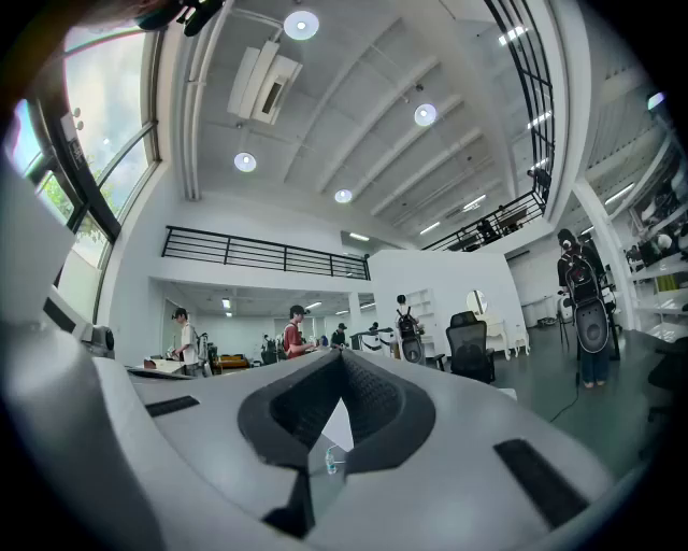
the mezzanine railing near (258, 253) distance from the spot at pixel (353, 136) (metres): 4.0
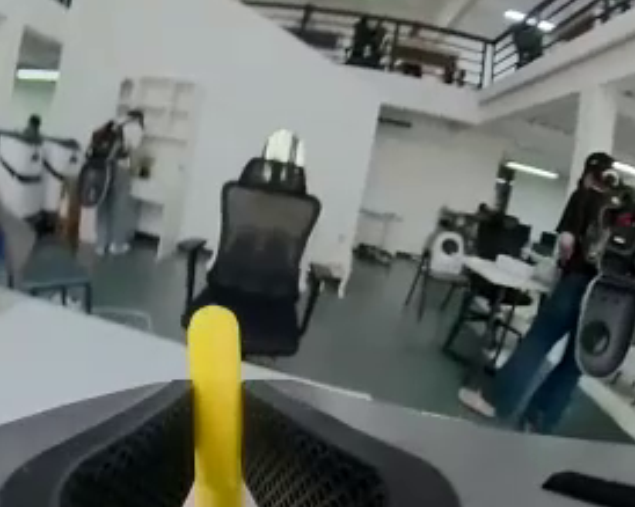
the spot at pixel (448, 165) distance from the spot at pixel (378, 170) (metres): 1.2
